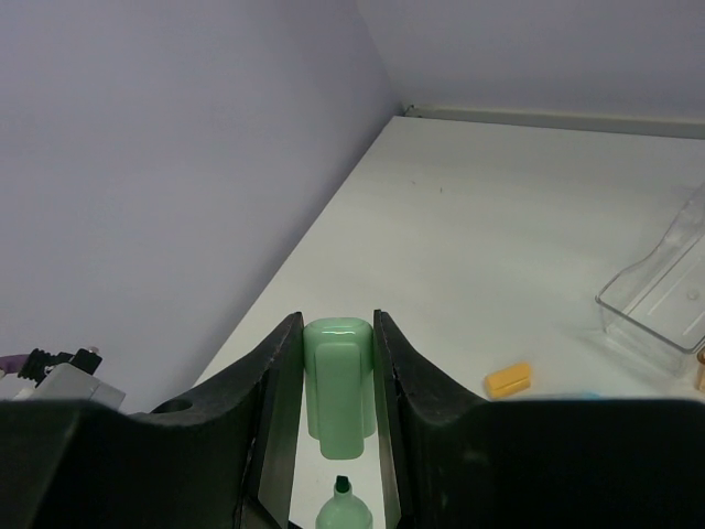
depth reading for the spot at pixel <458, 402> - 7.5 centimetres
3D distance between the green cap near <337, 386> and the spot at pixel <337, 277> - 47.3 centimetres
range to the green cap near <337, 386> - 14.4 centimetres
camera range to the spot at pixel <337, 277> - 61.6 centimetres
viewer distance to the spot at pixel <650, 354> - 38.5 centimetres
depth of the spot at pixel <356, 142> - 76.0 centimetres
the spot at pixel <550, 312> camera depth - 44.8 centimetres
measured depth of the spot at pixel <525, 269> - 48.9 centimetres
